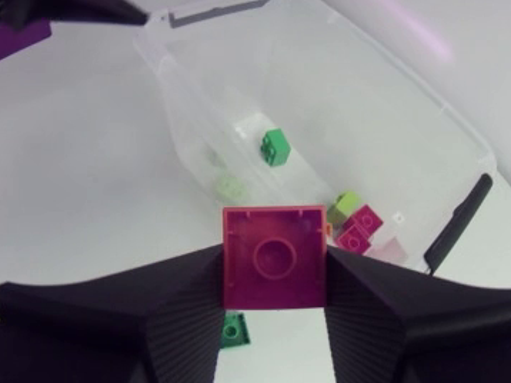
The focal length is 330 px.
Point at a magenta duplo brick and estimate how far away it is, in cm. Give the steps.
Pixel: (274, 257)
Edges: (274, 206), (274, 309)
Size in the image = 309 - 206 = 103 px
Real size ≈ 3.3 cm
Distance = focal length · real size / size in the image = 330 · 3.3 / 103 = 10.6 cm
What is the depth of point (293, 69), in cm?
36.6
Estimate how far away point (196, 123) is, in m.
0.201
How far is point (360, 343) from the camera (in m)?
0.060
